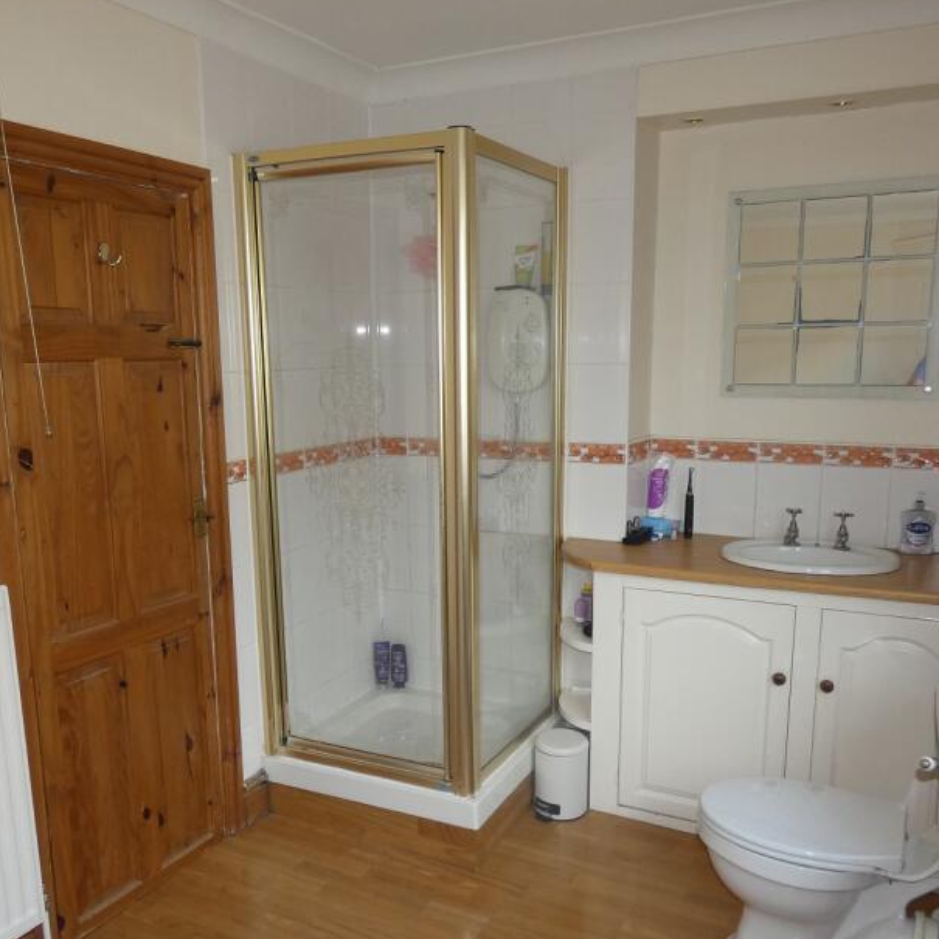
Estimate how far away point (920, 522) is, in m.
2.845
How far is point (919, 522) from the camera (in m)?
2.845
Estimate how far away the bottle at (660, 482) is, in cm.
321.2
